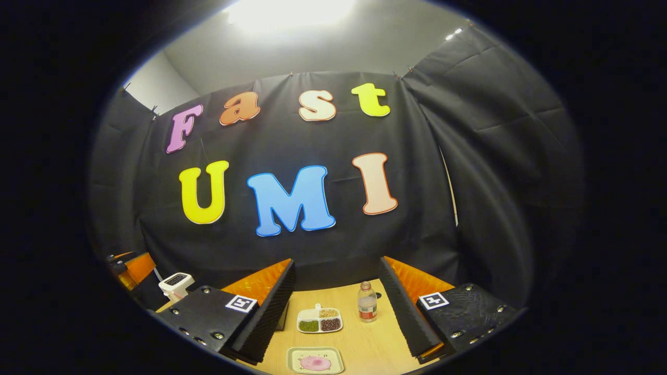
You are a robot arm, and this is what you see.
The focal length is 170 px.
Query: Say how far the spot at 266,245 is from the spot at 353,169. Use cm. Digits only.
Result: 53.9
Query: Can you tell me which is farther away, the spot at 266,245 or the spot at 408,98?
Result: spot at 408,98
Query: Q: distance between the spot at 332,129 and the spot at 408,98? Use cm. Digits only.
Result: 58.2
